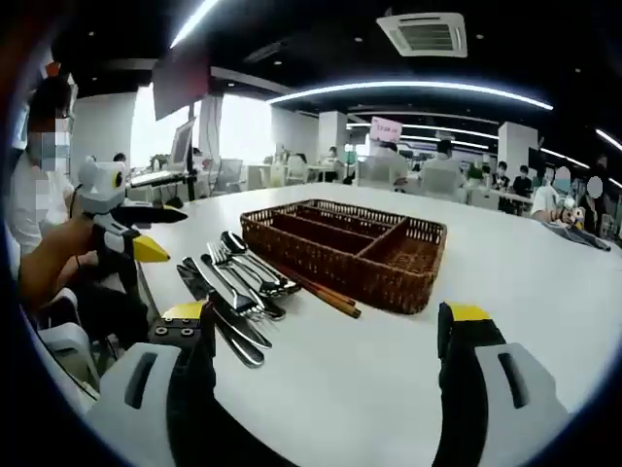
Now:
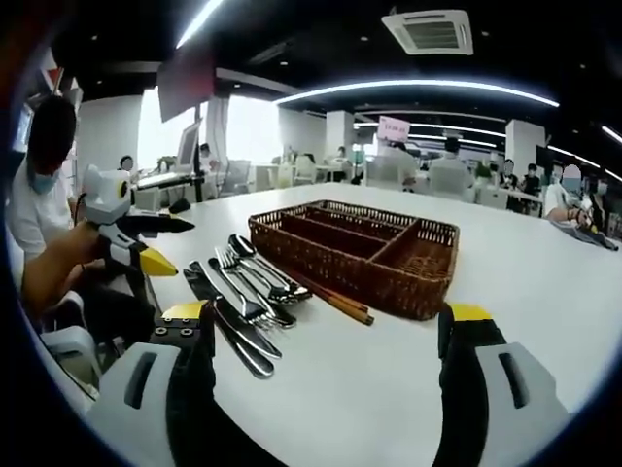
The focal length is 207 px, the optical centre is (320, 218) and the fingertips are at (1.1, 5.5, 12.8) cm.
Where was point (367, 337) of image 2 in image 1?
[355, 330]
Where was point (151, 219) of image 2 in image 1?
[144, 209]
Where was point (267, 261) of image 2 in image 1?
[258, 256]
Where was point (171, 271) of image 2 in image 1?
[164, 257]
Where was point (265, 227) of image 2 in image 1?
[257, 224]
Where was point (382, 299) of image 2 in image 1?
[369, 293]
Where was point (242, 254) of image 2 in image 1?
[234, 250]
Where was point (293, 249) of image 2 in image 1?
[283, 245]
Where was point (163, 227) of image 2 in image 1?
[157, 217]
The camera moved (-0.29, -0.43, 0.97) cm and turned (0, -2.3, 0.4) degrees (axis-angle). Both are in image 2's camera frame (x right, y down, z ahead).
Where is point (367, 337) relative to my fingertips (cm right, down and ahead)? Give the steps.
Same point in image 1: (355, 330)
Lens distortion: too large to triangulate
Depth by eye: about 18.1 cm
Right of the camera: about 4.8 cm
Down from the camera: about 12.1 cm
From the fingertips = (right, down, depth) - fingertips = (4.8, 12.1, 18.1) - (1.1, 5.5, 12.8) = (3.7, 6.6, 5.3) cm
Between the fingers? no
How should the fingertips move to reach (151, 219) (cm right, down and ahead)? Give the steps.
Same point in image 1: (144, 209)
Lens distortion: too large to triangulate
Depth by eye: about 17.8 cm
Right of the camera: about -19.4 cm
Down from the camera: about 0.2 cm
From the fingertips = (right, down, depth) - fingertips = (-19.4, 0.2, 17.8) - (1.1, 5.5, 12.8) = (-20.5, -5.3, 5.0) cm
Between the fingers? no
